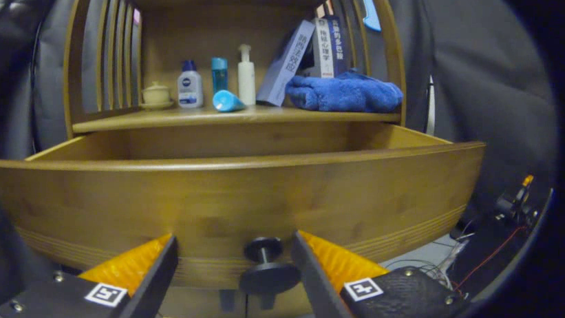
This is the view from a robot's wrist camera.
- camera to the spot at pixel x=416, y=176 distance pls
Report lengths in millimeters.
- The camera is 180mm from the spot at pixel x=416, y=176.
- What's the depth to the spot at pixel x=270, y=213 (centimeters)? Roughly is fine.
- It's roughly 15cm from the lens.
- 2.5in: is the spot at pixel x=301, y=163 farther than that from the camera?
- yes
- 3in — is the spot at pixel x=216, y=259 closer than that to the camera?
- no
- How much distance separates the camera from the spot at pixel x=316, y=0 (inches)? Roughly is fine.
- The camera is 20in from the spot at pixel x=316, y=0.
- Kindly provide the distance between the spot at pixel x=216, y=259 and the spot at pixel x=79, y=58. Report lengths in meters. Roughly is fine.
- Roughly 0.38m in a straight line.
